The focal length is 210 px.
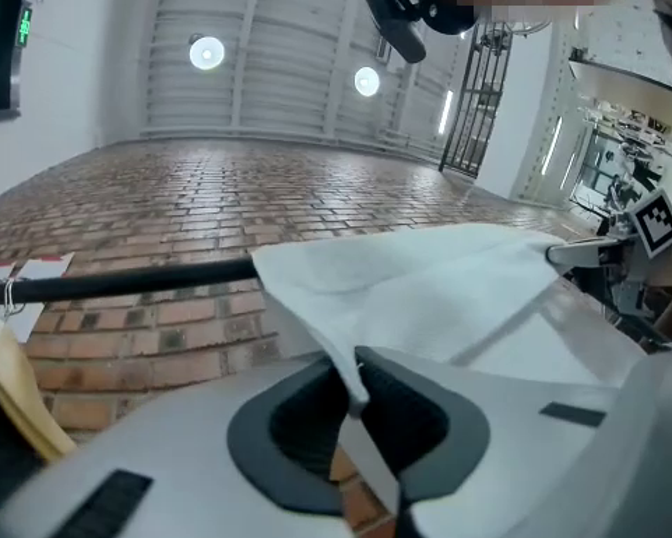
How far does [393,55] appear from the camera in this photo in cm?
321.2

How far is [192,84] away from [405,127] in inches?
197.02

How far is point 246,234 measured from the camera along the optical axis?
609 mm

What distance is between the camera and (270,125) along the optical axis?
3.480 m

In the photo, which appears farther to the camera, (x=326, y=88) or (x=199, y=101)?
(x=326, y=88)

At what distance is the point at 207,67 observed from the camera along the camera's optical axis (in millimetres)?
1996

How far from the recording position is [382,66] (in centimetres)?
343.3

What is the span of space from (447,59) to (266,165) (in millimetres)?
6617

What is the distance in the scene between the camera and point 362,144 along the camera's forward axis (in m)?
4.194

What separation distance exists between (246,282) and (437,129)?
698.0 cm

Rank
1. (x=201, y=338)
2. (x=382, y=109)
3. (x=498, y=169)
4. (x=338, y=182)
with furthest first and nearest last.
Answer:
(x=382, y=109) → (x=498, y=169) → (x=338, y=182) → (x=201, y=338)

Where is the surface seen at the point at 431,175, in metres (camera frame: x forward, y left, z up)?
(2.562, -1.323, 1.283)

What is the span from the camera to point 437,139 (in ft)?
16.965

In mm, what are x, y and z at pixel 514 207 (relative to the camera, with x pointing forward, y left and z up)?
(2087, -2287, 720)

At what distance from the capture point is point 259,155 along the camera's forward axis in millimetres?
1734

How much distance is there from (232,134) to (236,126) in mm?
221

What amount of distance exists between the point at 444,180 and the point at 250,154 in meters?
2.359

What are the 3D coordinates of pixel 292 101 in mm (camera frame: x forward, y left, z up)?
(3358, 917, 3285)

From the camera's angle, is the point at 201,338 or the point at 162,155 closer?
the point at 201,338

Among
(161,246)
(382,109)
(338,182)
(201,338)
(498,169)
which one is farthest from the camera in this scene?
(382,109)

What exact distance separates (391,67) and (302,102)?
92.23 inches

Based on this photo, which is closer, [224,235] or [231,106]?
[224,235]

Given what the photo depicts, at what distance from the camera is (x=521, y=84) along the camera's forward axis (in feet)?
5.499
